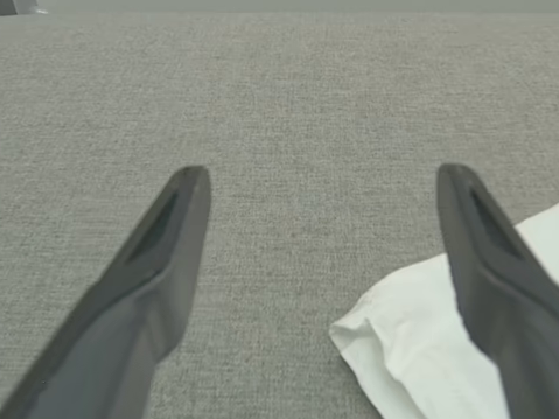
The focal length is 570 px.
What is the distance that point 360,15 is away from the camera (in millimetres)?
380

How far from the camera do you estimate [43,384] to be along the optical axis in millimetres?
65

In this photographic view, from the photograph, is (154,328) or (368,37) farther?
(368,37)

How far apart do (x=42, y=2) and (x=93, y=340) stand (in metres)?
0.69

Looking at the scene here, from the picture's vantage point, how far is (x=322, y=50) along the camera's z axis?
329 mm

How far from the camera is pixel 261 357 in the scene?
18.8 cm

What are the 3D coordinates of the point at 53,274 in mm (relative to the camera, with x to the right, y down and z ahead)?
(-83, 23, 214)

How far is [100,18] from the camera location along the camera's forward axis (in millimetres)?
394

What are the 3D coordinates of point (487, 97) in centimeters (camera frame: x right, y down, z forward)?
(10.6, -5.7, 28.3)

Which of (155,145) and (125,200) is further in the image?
(155,145)

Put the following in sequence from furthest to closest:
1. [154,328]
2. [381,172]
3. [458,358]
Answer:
[381,172] > [458,358] > [154,328]

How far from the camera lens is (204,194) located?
9.9 cm

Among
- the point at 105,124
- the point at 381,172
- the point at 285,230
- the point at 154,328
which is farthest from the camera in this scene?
the point at 105,124

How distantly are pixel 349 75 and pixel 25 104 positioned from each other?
172 millimetres

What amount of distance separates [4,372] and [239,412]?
3.05 inches

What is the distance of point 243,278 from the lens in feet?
0.69

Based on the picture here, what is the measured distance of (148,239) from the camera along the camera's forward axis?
0.09 metres

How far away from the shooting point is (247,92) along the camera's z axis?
11.55 inches

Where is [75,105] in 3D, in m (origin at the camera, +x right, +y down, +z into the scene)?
(-0.106, -0.054, 0.293)

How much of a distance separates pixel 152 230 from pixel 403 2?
59.9 centimetres

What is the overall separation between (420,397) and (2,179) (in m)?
0.20

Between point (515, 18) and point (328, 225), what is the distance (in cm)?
24.6

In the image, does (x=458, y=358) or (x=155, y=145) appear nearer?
(x=458, y=358)
